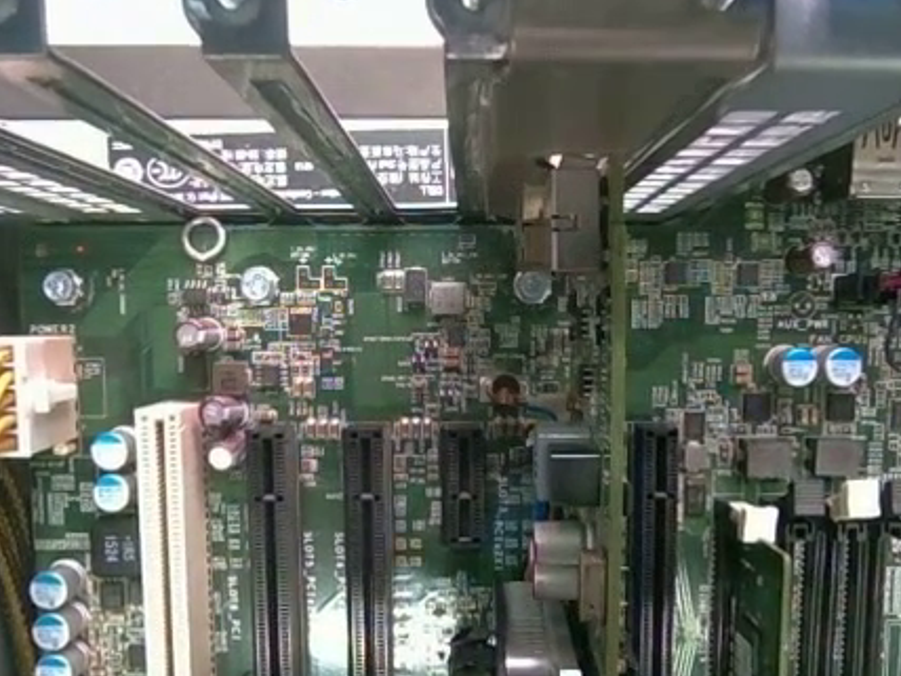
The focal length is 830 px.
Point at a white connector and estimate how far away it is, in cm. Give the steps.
Location: (22, 394)
Edge pixels: (17, 338), (22, 458)
Apparent size = sqrt((22 - 17)^2 + (458 - 338)^2) = 120 px
True size: about 2.3 cm
Depth = focal length * true size / apparent size = 830 * 2.3 / 120 = 15.9 cm
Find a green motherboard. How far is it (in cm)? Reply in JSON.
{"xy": [346, 314], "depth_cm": 17.8}
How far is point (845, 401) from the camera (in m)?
0.18
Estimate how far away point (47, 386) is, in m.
0.16
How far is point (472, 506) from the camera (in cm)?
17.7
